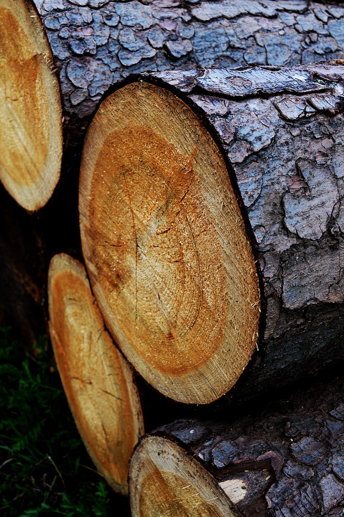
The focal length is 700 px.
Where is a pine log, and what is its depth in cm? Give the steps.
Location: (93, 373)
Edges: (58, 255), (127, 493)
Size in the image = √((127 − 58)² + (493 − 255)²) = 248 px
True size ≈ 27.0 cm
Distance = focal length × true size ÷ size in the image = 700 × 27.0 ÷ 248 = 76.2 cm
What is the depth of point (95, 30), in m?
0.688
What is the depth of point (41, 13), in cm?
67.6
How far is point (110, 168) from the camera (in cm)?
61.8
